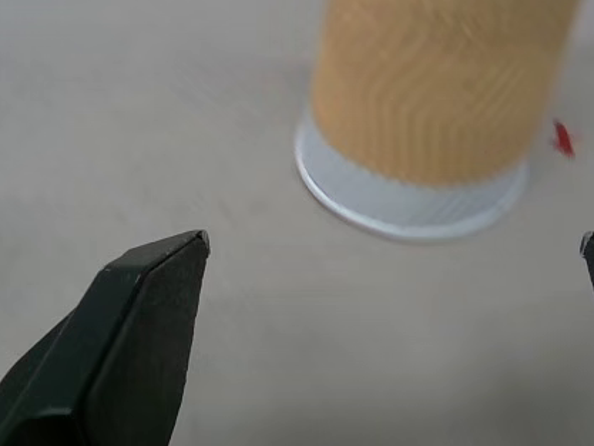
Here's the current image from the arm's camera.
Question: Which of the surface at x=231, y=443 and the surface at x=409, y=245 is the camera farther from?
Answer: the surface at x=409, y=245

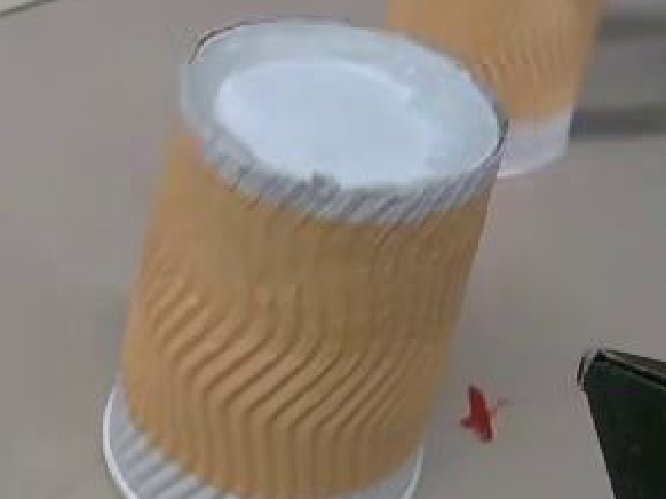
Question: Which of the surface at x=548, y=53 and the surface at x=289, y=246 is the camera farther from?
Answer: the surface at x=548, y=53

